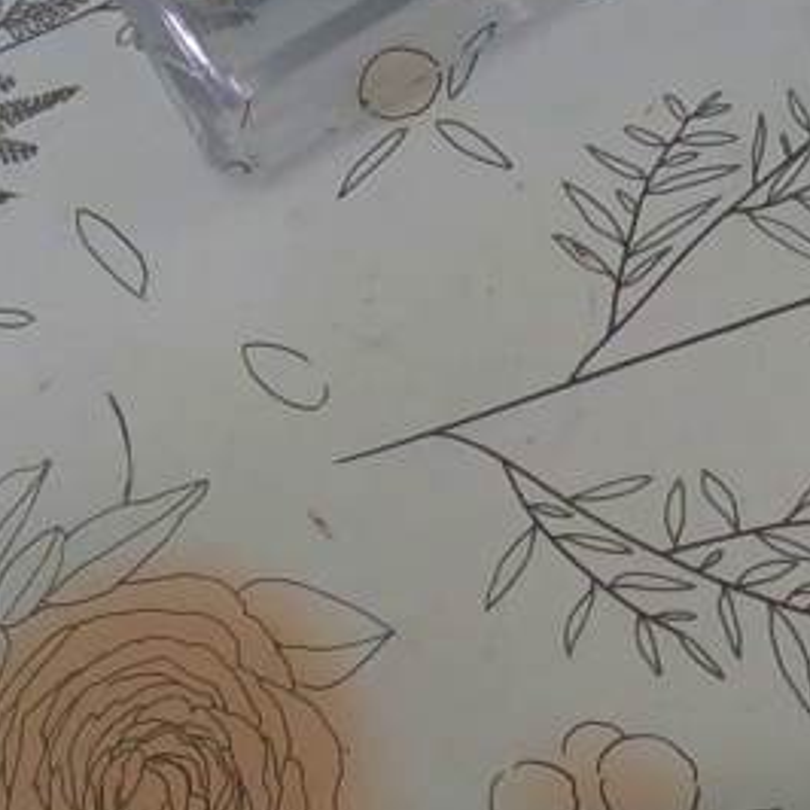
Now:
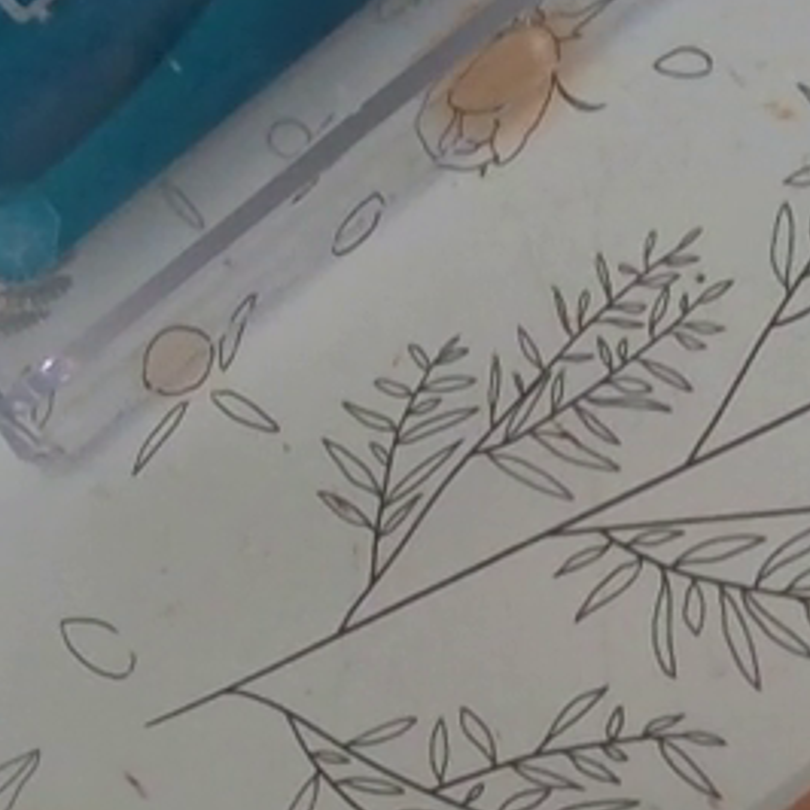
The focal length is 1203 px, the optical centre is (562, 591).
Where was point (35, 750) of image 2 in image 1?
[202, 479]
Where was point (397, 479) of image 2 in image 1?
[644, 230]
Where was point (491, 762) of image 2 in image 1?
[733, 529]
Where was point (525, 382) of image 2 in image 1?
[793, 145]
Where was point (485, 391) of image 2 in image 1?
[748, 150]
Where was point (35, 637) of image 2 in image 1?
[210, 360]
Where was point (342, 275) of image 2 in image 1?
[593, 16]
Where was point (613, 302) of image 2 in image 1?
out of view
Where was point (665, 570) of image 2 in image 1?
out of view
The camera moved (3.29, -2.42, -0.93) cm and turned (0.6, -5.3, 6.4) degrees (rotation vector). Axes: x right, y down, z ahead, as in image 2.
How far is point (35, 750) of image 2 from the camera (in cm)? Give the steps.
Match in image 1: (202, 479)
Lens distortion: small
With the camera's turn undone = (202, 479) rotated by (-0.6, 5.3, -6.4) degrees = (311, 528)
Shift in x = 311 − 35 = 276 px
Pixels from centre = 311 − 562 = -251 px
Depth = (focal length × move right − pixels from centre × move ahead) ÷ shift = (1203 × 3.29 − (-251) × (-0.93)) ÷ 276 = (3957.87 − 233.43) ÷ 276 = 3724.44 ÷ 276 = 13.5 cm
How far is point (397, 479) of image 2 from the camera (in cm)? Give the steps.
Match in image 1: (644, 230)
Lens distortion: small
With the camera's turn undone = (644, 230) rotated by (-0.6, 5.3, -6.4) degrees = (716, 227)
Shift in x = 716 − 397 = 319 px
Pixels from centre = 716 − 562 = 154 px
Depth = (focal length × move right − pixels from centre × move ahead) ÷ shift = (1203 × 3.29 − 154 × (-0.93)) ÷ 319 = (3957.87 − (-143.22)) ÷ 319 = 4101.09 ÷ 319 = 12.9 cm
